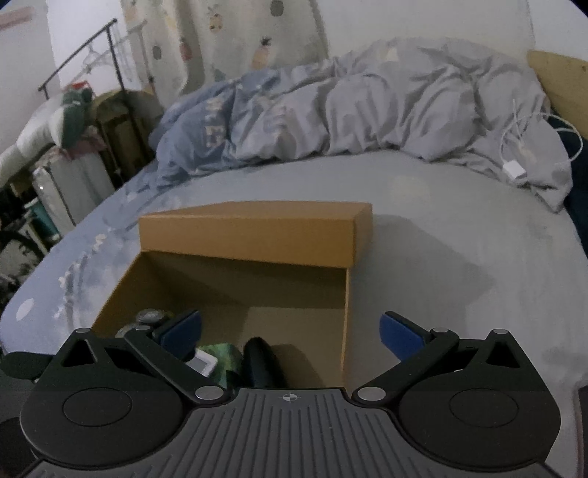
From the camera's point of view, is the spot at pixel (214, 332) or the spot at pixel (483, 102) farther away?
(a) the spot at pixel (483, 102)
(b) the spot at pixel (214, 332)
(a)
does the spot at pixel (323, 132) sit further than 2000mm away from the lens
(a) No
(b) Yes
(a)
Check which of the spot at pixel (284, 282) and the spot at pixel (69, 192) is farther from the camera.
(a) the spot at pixel (69, 192)
(b) the spot at pixel (284, 282)
(a)
Looking at this photo, would you say the spot at pixel (422, 27) is nearer to the camera than the spot at pixel (517, 261)?
(a) No
(b) Yes
(a)
Using depth, how far is the spot at pixel (422, 27) from the spot at pixel (323, 132)?
(a) 743mm
(b) 391mm
(c) 1412mm
(a)
